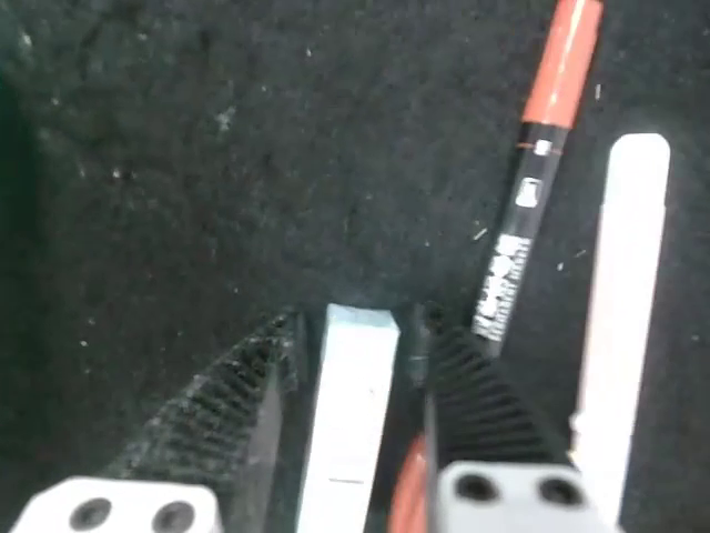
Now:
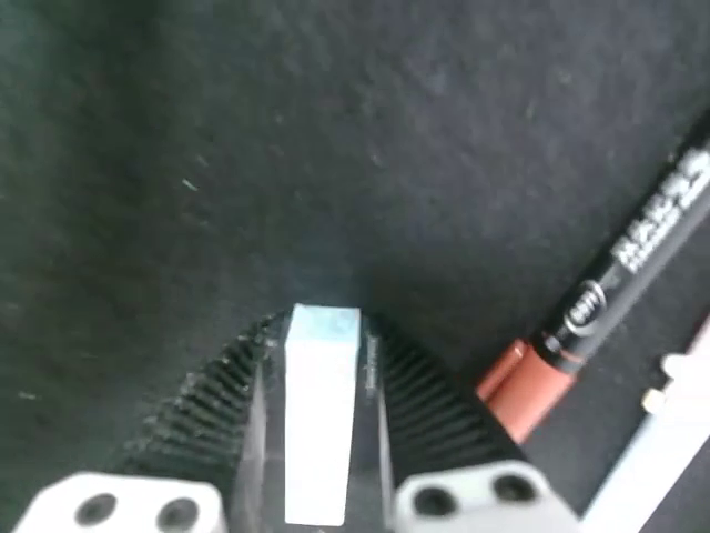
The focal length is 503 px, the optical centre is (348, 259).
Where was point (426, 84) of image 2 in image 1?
[255, 193]
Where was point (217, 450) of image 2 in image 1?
on the gripper
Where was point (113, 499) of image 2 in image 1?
on the gripper
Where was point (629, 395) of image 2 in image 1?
hidden
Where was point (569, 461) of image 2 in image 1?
hidden
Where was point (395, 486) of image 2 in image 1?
on the gripper
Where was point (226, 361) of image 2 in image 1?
on the gripper
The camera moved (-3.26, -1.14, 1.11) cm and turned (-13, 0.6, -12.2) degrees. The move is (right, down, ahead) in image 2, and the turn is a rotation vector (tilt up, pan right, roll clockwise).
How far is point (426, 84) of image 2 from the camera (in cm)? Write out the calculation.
In image 1: (255, 193)
Lens distortion: small
Without the rotation = (255, 193) rotated by (13, -0.6, 12.2) degrees = (273, 51)
Parallax in x = 273 − 426 = -153 px
Pixels from centre = 273 − 348 = -75 px
Depth = (focal length × move right − pixels from centre × move ahead) / parallax = (503 × (-3.26) − (-75) × 1.11) / (-153) = (-1639.78 − (-83.25)) / (-153) = -1556.53 / (-153) = 10.2 cm
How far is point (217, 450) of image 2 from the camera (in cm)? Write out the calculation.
In image 1: it moves with the camera, so can't triangulate
Estimated depth ≈ 8.7 cm
